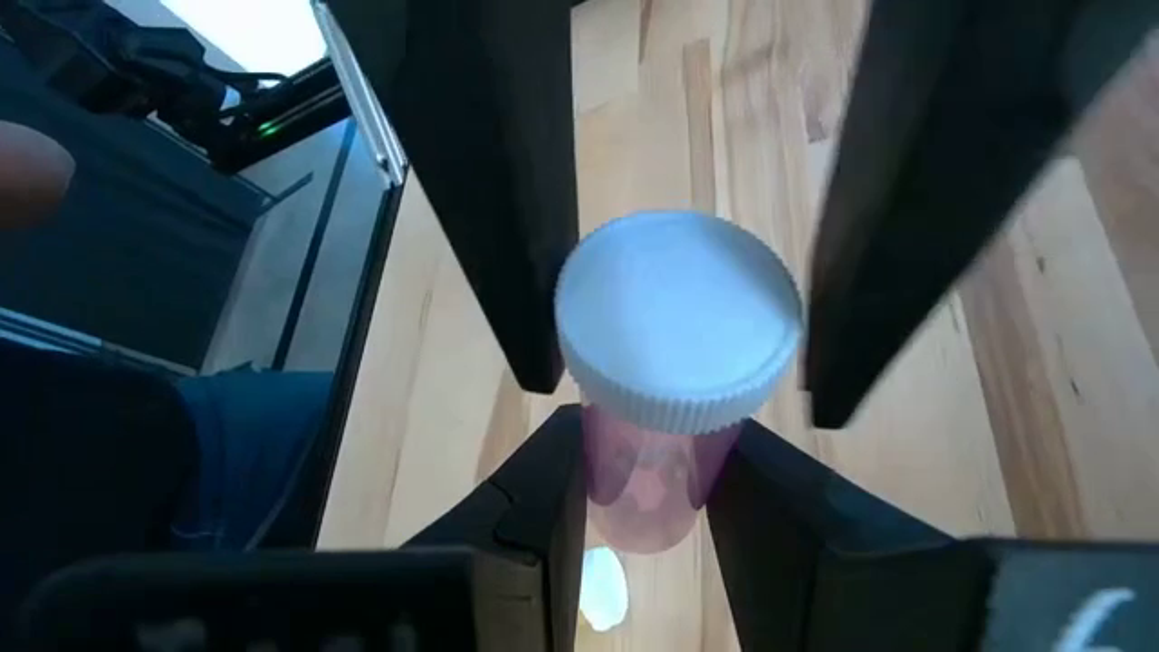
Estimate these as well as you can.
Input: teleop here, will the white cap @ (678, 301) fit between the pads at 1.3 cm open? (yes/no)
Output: No.
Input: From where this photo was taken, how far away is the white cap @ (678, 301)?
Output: Around 63 mm.
